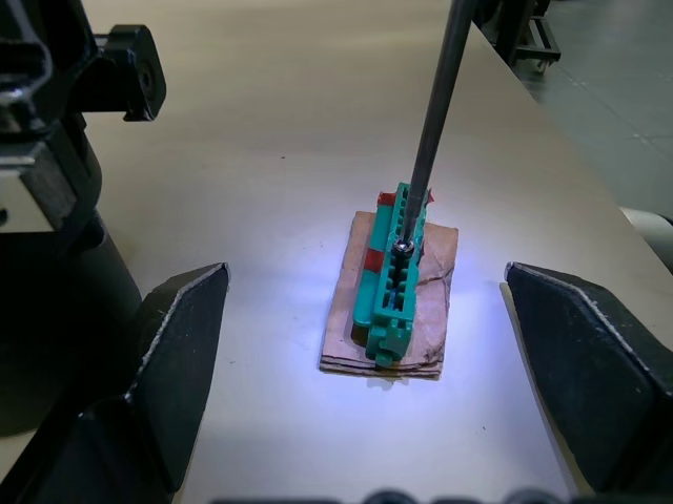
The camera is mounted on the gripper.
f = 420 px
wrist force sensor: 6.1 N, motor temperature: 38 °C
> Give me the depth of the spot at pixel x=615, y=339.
6.5 centimeters
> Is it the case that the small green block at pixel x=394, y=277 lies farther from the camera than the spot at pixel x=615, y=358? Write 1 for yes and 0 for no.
1
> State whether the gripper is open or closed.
The gripper is open.
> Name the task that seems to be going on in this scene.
Working on a connector with a thin metal tool
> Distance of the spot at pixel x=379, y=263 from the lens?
10.0 centimeters
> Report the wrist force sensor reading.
6.1 N
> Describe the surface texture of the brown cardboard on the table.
Creased and wrinkled
